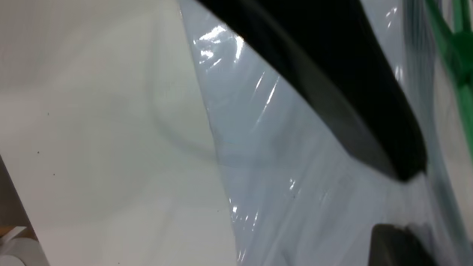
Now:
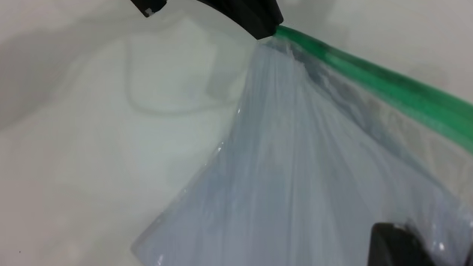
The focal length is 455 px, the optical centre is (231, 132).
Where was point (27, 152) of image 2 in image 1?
[42, 38]
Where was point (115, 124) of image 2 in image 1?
[143, 6]
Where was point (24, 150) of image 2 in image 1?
[38, 37]
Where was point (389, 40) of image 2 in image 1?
out of view
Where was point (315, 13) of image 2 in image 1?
out of view
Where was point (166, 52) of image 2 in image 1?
out of view
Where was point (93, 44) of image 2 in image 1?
out of view
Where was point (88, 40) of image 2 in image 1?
out of view
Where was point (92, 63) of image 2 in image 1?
out of view
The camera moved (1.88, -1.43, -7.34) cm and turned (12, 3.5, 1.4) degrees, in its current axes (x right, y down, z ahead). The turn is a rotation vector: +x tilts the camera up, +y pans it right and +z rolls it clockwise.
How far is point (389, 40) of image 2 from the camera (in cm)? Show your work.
In image 1: out of view, so can't triangulate
Estimated depth ≈ 40.3 cm
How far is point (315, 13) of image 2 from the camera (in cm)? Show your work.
In image 1: out of view, so can't triangulate
Estimated depth ≈ 43.6 cm
